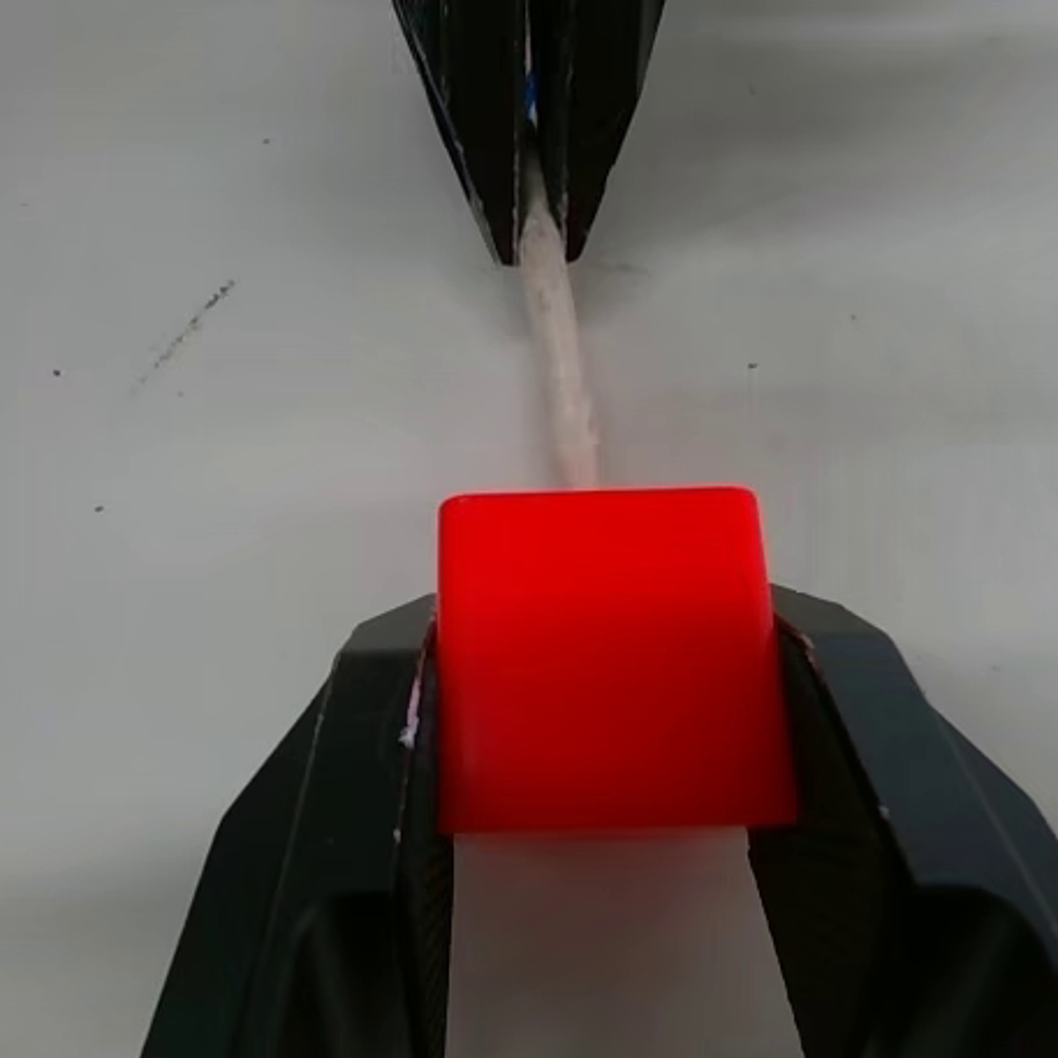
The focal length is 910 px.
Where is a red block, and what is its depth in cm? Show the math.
Pixel: (607, 658)
Opposite edges: (607, 489), (619, 831)
Apparent size = sqrt((619 - 607)^2 + (831 - 489)^2) = 342 px
Actual size: about 3.0 cm
Distance = focal length * actual size / apparent size = 910 * 3.0 / 342 = 8.0 cm
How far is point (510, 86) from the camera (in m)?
0.094
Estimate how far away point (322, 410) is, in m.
0.111
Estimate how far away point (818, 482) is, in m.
0.106
